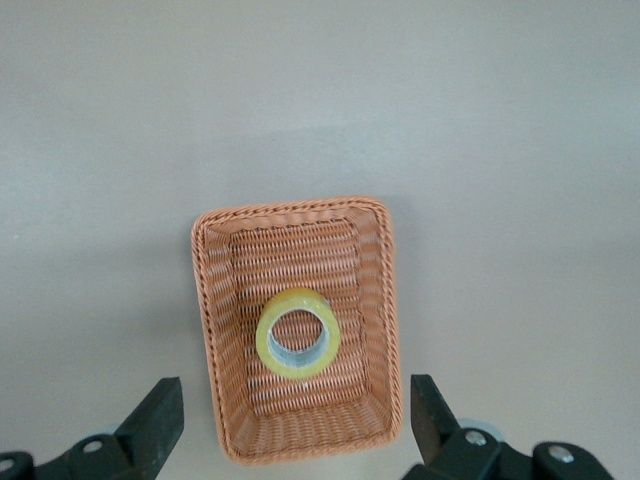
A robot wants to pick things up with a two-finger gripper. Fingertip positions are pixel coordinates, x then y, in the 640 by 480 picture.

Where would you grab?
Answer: [[315, 330], [344, 329]]

